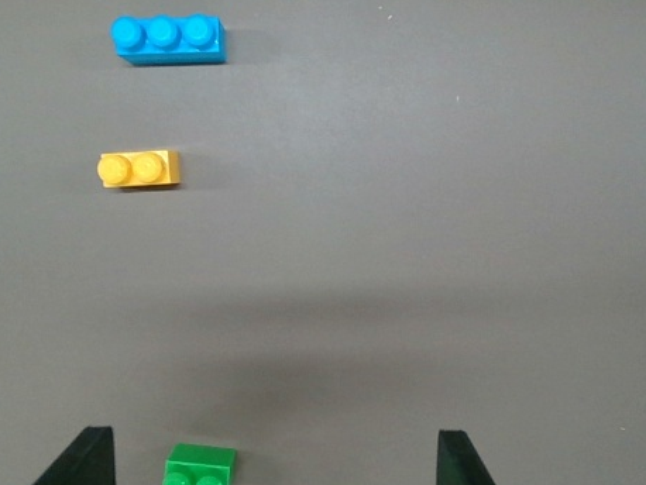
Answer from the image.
point (258, 88) depth value: 52.8 centimetres.
sensor-to-point (150, 354) distance: 55.3 centimetres.
proximity winner point (445, 471) vs point (311, 420): Point (445, 471).
